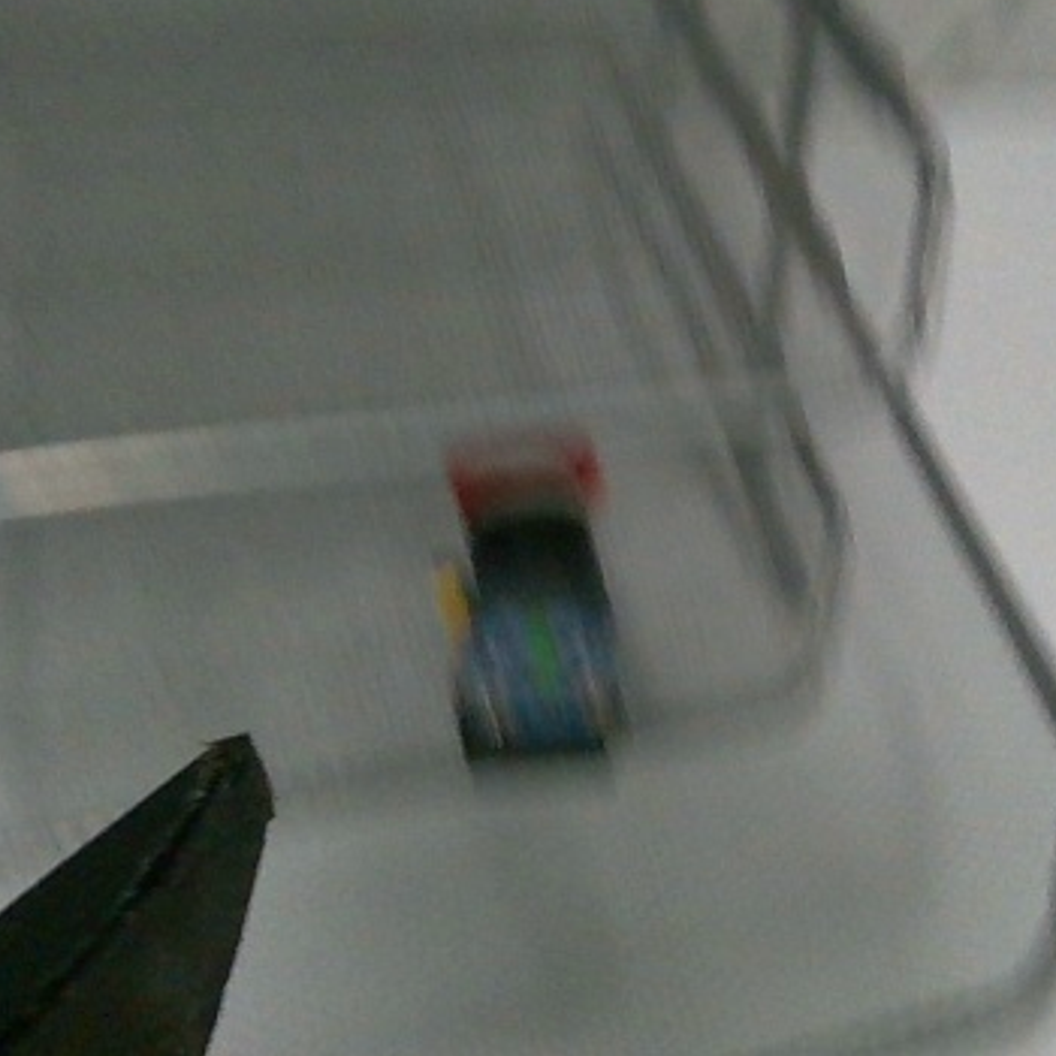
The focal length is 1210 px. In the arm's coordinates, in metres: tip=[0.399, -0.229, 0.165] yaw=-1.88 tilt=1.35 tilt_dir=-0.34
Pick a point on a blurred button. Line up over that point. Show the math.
Blurred button: pixel (532, 617)
Going straight down, the gripper lands: below the picture
Gap right in the picture ≈ -0.010 m
Gap up in the picture ≈ 0.123 m
Picture right, in the arm's axes = (cos(yaw), sin(yaw)) = (cos(-1.88), sin(-1.88)) = (-0.304, -0.953)
Picture up, in the arm's axes = (-sin(yaw), cos(yaw)) = (0.953, -0.304)
Move = gap right · picture right + gap up · picture up = -0.010 · (-0.304, -0.953) + 0.123 · (0.953, -0.304) = (0.120, -0.028) m
Target = tip + move = (0.399, -0.229) + (0.120, -0.028) = (0.519, -0.257) m
Length of the move = √(0.120² + (-0.028)²) = 0.123 m
Lined up to begin with (within 0.02 m)? 0.123 ≥ 0.02, so no
